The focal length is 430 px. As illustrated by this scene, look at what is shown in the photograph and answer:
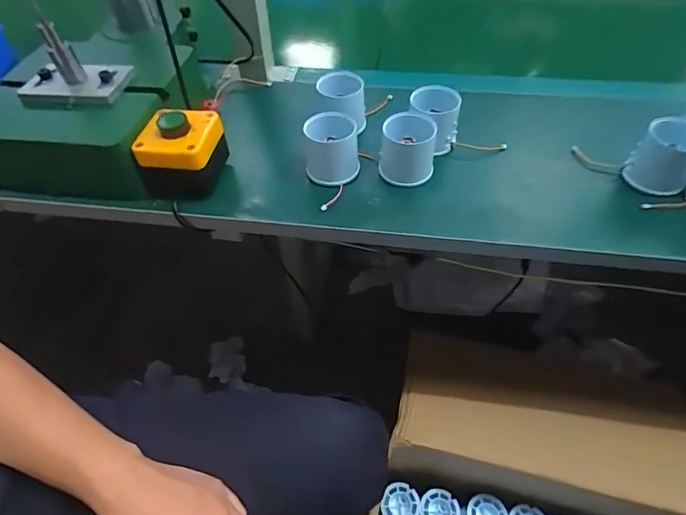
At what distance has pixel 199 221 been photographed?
424 mm

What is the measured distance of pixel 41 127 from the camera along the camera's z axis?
0.441 m

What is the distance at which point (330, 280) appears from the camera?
1260mm

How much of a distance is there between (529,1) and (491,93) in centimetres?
38.3

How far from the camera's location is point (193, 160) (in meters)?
0.392

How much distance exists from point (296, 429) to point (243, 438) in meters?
0.055

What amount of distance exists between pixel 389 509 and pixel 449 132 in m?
0.523

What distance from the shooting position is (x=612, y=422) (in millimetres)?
585

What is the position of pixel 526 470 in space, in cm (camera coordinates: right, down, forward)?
(23.1, 26.7, 53.8)

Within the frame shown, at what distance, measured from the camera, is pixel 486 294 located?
3.843ft

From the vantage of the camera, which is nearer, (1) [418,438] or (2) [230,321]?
(1) [418,438]

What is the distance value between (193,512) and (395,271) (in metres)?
0.959

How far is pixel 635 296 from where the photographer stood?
106.2cm

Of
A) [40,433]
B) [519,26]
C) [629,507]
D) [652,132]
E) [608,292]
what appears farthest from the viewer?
[608,292]

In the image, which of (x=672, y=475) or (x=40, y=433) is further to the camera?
(x=672, y=475)

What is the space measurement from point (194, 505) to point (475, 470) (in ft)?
1.264

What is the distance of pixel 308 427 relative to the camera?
1.505 feet

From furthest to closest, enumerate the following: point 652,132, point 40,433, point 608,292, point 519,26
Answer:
point 608,292 → point 519,26 → point 652,132 → point 40,433

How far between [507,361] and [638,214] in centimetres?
33.0

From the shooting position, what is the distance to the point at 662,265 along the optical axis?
382mm

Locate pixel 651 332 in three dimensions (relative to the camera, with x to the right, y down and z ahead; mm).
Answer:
(761, 186, 1058)

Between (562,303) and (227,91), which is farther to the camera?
(562,303)

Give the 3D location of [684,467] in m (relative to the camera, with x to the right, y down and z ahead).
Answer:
(0.434, 0.267, 0.545)
